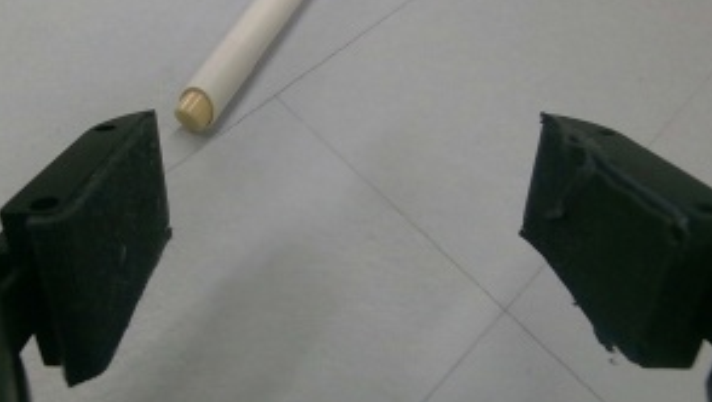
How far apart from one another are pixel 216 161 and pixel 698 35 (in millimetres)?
179

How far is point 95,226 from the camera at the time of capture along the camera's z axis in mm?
76

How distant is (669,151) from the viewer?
0.17 metres

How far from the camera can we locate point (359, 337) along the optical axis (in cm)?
13.5

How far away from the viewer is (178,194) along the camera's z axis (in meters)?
0.14

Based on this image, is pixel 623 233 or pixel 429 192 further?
pixel 429 192

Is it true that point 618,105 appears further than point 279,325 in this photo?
Yes

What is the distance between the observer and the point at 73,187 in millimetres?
74

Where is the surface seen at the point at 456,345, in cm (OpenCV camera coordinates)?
(2.5, 3.7, 13.8)

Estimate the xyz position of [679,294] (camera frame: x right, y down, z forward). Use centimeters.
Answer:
(4.5, 1.3, 7.7)

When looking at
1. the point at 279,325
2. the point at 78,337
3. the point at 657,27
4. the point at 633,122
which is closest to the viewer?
the point at 78,337

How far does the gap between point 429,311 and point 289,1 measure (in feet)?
0.36

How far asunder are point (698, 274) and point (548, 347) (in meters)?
0.07

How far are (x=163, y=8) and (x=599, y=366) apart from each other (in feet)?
0.56

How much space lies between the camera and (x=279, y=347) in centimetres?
13.0

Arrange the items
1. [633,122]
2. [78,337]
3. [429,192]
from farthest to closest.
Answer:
1. [633,122]
2. [429,192]
3. [78,337]

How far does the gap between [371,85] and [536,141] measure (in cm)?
5.5

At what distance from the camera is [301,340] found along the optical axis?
5.20 inches

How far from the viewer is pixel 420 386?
0.13 meters

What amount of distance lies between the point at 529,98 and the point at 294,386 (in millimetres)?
117

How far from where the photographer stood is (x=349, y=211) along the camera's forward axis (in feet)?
0.49

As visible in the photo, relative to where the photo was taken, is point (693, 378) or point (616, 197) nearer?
point (616, 197)

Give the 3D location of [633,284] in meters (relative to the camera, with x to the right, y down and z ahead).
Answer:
(0.041, 0.012, 0.082)
